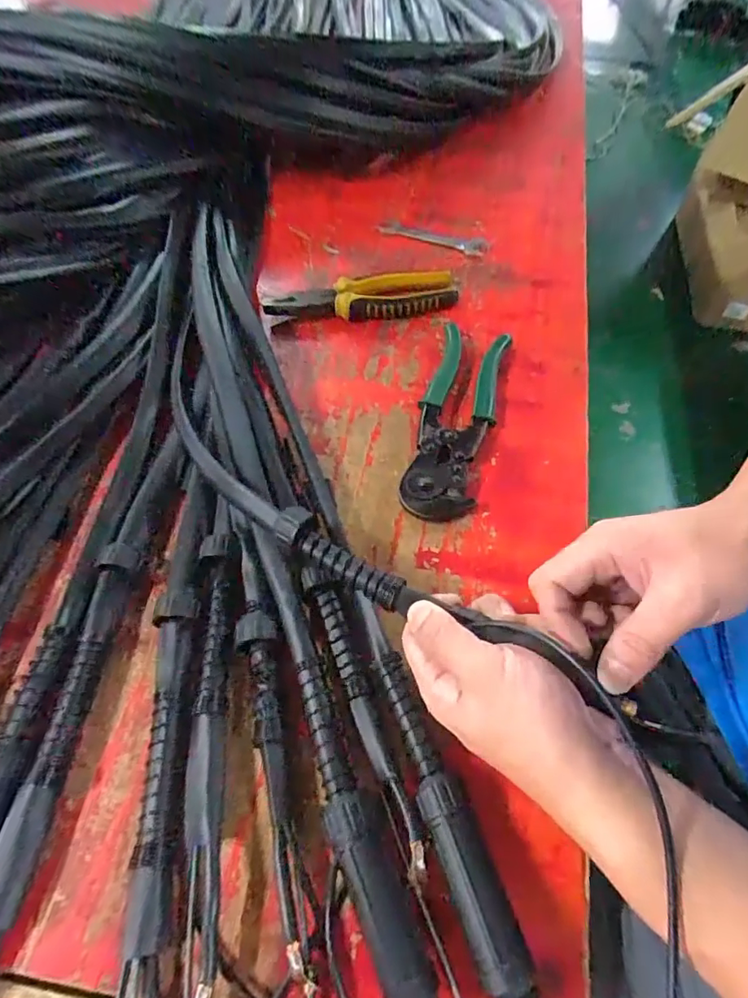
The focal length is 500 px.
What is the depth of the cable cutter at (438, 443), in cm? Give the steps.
Edge pixels: (459, 329), (415, 516)
Physical span across the view ~ 17.2 cm
Apparent span = sqrt((459 - 415)**2 + (516 - 329)**2) = 192 px
Depth = focal length * physical span / apparent span = 500 * 17.2 / 192 = 44.8 cm
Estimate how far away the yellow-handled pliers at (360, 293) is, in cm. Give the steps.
Edge pixels: (261, 306), (458, 291)
Physical span across the view ~ 21.0 cm
Apparent span = sqrt((458 - 261)**2 + (306 - 291)**2) = 198 px
Depth = focal length * physical span / apparent span = 500 * 21.0 / 198 = 53.0 cm
